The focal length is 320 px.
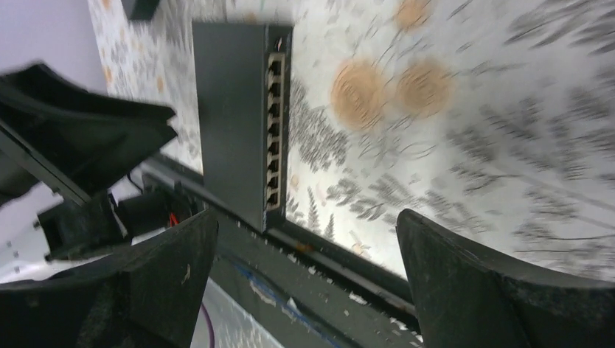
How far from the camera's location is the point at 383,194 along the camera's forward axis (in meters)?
0.194

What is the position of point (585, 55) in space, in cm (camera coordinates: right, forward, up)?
(10.0, 11.4, 4.3)

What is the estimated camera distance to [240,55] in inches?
8.88

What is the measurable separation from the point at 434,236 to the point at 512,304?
4.2 centimetres

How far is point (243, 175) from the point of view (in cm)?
26.4

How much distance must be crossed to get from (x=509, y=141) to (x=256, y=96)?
0.155 metres

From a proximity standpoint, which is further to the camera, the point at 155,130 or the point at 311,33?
the point at 155,130

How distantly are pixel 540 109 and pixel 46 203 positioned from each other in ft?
2.645

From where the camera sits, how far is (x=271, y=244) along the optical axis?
306 mm

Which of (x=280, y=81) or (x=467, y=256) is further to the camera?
(x=280, y=81)

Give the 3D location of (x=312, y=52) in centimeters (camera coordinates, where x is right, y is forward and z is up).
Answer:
(0.3, 20.9, 7.9)

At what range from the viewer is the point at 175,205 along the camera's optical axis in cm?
45.9

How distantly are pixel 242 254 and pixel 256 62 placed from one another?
0.223 m

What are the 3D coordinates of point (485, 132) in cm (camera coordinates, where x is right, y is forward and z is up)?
(8.1, 14.4, 1.9)

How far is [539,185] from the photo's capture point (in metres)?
0.133

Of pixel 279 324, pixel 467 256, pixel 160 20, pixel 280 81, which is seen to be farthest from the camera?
pixel 160 20

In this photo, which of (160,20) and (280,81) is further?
(160,20)

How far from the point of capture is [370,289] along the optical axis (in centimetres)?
22.8

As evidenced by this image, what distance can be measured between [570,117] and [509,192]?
38mm

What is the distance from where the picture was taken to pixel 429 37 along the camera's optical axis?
0.499ft

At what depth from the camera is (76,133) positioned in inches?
8.93

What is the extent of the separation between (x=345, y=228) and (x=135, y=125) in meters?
0.175

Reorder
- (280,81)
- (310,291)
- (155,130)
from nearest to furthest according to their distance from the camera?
1. (280,81)
2. (155,130)
3. (310,291)
